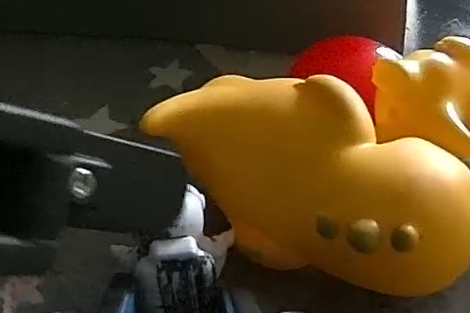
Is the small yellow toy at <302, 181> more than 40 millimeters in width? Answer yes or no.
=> yes
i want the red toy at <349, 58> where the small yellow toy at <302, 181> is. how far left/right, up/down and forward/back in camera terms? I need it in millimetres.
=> 29 millimeters left, then 40 millimeters down, then 58 millimeters back
